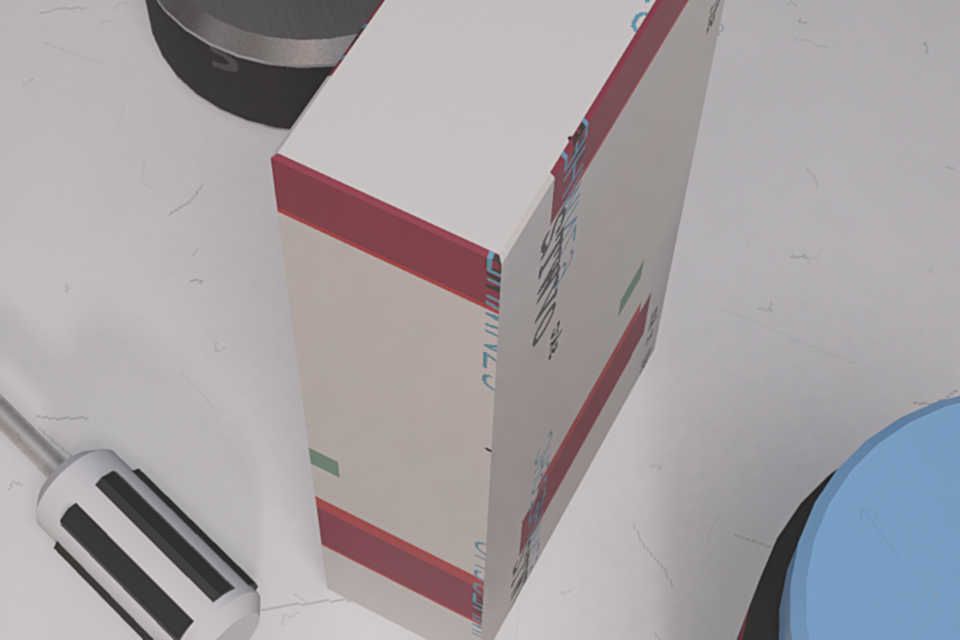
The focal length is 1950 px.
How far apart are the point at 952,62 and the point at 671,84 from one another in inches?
7.38

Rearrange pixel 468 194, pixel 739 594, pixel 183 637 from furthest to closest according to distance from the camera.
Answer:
1. pixel 739 594
2. pixel 183 637
3. pixel 468 194

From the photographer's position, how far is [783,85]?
0.484 metres

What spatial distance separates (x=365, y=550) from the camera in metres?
0.384

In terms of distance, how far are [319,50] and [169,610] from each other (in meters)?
0.134

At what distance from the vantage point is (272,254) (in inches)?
17.98

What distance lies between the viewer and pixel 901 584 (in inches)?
11.34

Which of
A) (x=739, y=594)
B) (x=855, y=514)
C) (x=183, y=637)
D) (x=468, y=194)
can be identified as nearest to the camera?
(x=468, y=194)

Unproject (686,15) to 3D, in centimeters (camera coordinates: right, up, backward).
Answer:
(3.3, 4.9, -31.0)

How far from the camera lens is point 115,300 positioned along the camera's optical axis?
1.476 ft

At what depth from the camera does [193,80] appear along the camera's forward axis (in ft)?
1.537

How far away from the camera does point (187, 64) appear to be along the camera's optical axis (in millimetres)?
464

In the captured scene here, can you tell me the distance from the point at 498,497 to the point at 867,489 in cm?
7.2

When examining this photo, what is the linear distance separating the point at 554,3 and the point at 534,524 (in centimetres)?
13.8

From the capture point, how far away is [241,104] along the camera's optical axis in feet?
1.523

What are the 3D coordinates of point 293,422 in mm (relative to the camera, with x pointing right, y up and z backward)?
(-42, -23, -435)

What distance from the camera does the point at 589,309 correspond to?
34.4 cm

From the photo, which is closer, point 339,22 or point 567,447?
point 567,447

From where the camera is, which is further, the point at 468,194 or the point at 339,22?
the point at 339,22

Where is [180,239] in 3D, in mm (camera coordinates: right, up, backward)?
(-70, 19, -458)

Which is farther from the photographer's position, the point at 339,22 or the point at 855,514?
the point at 339,22

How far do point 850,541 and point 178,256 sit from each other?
0.698 feet
